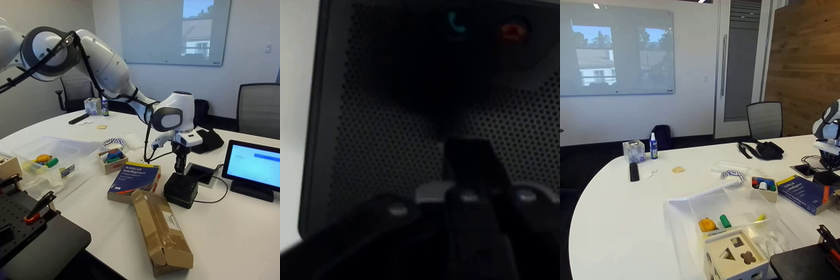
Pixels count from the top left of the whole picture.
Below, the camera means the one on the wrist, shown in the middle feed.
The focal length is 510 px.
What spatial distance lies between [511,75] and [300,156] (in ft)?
0.458

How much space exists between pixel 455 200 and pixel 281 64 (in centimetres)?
16.0

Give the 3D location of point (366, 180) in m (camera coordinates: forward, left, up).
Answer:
(0.198, 0.021, -0.016)

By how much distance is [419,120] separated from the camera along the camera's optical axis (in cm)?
18.9

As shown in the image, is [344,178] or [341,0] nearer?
[341,0]

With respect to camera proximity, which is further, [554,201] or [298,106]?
[298,106]

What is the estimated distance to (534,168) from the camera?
20.7 cm

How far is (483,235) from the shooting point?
0.105 meters

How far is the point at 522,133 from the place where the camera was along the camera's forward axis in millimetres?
198

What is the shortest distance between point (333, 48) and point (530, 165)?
9.0 cm

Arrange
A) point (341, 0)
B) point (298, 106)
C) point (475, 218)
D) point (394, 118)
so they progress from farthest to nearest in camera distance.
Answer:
point (298, 106), point (394, 118), point (341, 0), point (475, 218)

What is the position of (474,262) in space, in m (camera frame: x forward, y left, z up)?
(0.096, -0.010, -0.023)

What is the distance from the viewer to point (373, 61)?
0.580 feet

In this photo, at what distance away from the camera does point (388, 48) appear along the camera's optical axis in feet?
0.576

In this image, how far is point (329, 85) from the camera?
0.178m

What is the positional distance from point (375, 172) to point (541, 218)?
89mm

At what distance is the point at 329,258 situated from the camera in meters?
0.101
